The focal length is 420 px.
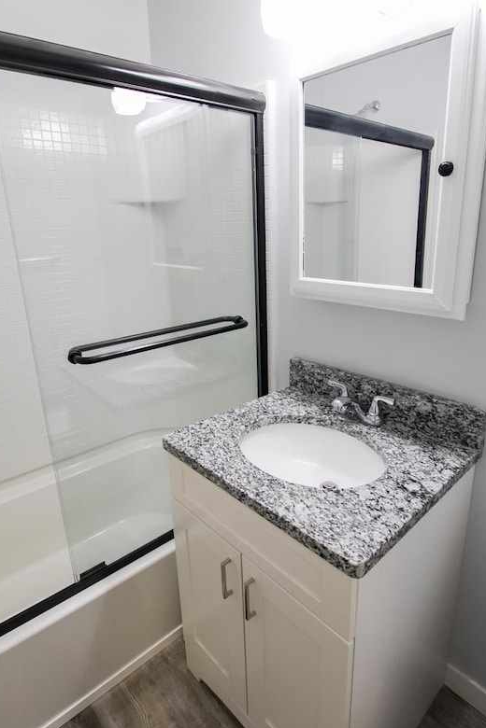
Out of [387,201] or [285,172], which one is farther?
[285,172]

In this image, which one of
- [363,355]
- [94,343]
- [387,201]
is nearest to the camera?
[387,201]

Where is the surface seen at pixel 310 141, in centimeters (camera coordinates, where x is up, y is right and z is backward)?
(65, 20, -117)

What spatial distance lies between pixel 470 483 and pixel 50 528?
1.60m

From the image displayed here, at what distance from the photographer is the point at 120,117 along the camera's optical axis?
1.39 m

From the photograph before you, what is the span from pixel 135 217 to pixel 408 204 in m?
1.07

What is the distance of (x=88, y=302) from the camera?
157 centimetres

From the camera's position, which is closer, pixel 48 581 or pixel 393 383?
pixel 393 383

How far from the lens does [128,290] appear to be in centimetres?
172

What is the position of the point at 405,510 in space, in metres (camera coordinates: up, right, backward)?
(-0.29, 0.32, -0.83)

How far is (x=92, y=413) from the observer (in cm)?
161

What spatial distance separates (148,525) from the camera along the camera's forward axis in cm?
159

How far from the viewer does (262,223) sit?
1447 mm

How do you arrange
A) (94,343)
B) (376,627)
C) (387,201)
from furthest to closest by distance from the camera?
(94,343) > (387,201) > (376,627)

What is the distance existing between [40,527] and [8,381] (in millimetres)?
612

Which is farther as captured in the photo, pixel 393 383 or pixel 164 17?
pixel 164 17

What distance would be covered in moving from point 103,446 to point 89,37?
5.24 feet

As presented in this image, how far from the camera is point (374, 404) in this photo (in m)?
1.16

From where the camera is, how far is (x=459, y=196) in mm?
888

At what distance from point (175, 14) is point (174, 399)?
5.07 feet

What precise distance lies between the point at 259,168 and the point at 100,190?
1.98 ft

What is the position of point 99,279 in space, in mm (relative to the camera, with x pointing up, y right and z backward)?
(334, -558, -1642)

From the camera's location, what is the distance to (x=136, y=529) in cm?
157
